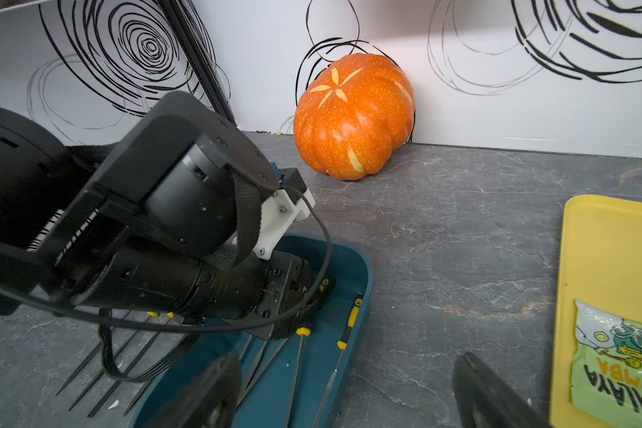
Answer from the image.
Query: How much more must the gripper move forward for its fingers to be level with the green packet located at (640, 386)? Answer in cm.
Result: About 7.1 cm.
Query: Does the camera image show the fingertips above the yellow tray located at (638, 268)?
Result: No.
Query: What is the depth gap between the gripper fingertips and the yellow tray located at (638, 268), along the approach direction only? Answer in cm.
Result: About 16.7 cm.
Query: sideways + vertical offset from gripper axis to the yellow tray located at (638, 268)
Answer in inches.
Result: 12.5 in right; 3.1 in down.
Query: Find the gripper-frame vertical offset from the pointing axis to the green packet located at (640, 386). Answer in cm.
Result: 12.1 cm down.
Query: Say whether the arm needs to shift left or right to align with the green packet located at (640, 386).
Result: Right.
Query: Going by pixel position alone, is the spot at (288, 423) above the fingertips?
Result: No.
